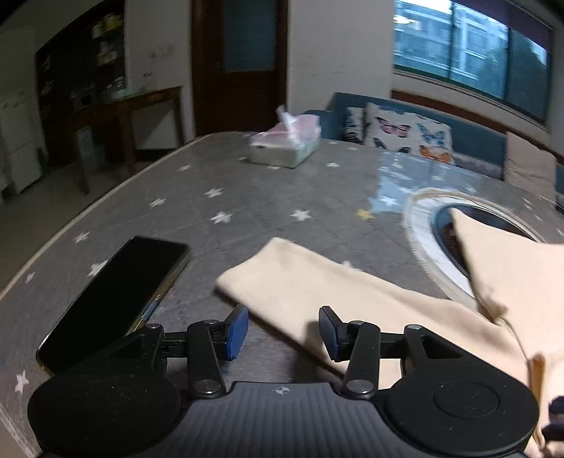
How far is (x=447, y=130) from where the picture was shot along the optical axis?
1339 mm

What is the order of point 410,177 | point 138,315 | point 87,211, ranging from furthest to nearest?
point 410,177 > point 87,211 > point 138,315

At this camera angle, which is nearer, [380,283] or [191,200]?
[380,283]

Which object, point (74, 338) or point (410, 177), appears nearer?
point (74, 338)

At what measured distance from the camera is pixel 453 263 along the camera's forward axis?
239 mm

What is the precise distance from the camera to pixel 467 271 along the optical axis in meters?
0.229

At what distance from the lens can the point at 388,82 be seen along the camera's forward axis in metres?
1.558

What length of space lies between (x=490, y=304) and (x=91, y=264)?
38.8 cm

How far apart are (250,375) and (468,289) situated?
21.3 cm

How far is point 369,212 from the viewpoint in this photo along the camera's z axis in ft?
1.002

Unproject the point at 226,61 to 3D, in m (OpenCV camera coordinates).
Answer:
(-0.524, -1.678, 1.884)

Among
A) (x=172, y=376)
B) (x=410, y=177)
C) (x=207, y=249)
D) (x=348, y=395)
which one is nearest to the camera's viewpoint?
(x=348, y=395)

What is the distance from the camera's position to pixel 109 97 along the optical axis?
5.708 feet

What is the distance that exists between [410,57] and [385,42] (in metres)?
0.756

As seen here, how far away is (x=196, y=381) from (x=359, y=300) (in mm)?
150

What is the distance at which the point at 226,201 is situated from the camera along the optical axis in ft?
1.040

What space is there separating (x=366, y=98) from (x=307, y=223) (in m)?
1.700

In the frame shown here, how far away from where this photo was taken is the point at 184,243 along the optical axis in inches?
9.04

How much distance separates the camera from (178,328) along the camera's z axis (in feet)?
0.556

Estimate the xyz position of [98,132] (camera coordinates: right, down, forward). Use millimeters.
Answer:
(-2383, -1480, 2491)

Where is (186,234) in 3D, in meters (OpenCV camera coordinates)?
(-0.102, -0.013, 0.261)

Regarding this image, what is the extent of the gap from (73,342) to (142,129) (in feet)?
8.897

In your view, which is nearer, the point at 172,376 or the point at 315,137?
the point at 172,376
